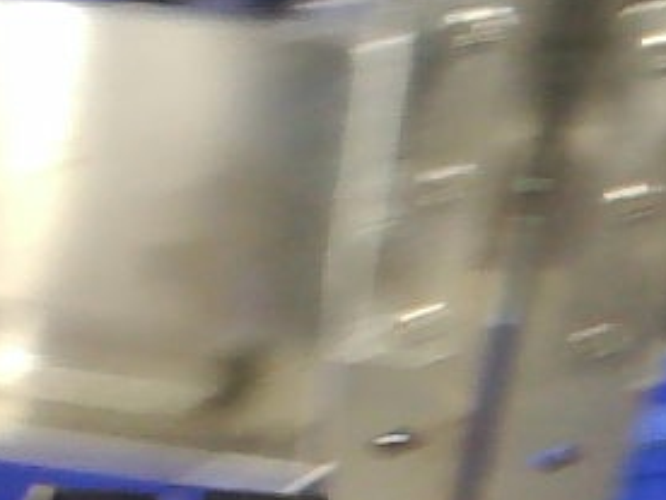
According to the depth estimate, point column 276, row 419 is 30.1 centimeters from the camera.
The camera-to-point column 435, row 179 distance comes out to 32.3 centimeters.
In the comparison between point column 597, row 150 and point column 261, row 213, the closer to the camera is point column 261, row 213.
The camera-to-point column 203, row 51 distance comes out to 23.5 centimeters.
